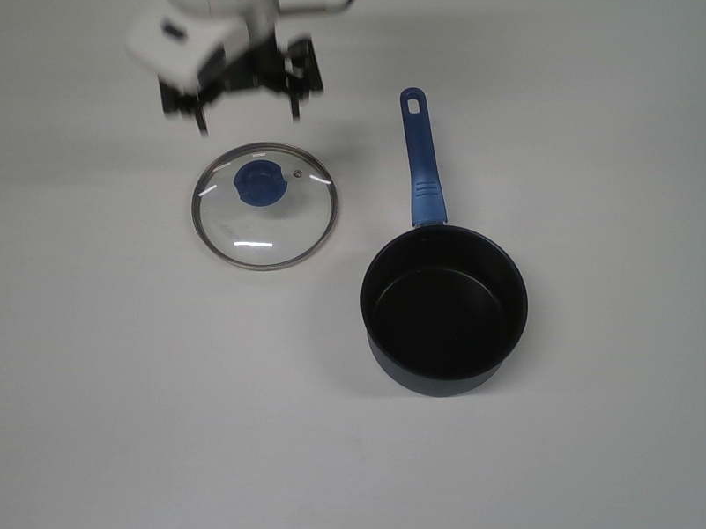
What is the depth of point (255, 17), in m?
0.608
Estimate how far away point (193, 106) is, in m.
0.743
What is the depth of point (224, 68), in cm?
66.1
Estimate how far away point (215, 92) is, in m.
0.723
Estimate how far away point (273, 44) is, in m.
0.682
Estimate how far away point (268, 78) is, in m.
0.722
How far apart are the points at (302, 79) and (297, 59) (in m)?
0.039
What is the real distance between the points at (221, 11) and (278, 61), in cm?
12.8
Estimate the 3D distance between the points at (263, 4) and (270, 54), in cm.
7.4
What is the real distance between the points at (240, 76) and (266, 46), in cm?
3.5
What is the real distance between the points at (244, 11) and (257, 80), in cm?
12.2
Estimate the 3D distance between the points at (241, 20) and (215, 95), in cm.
14.1
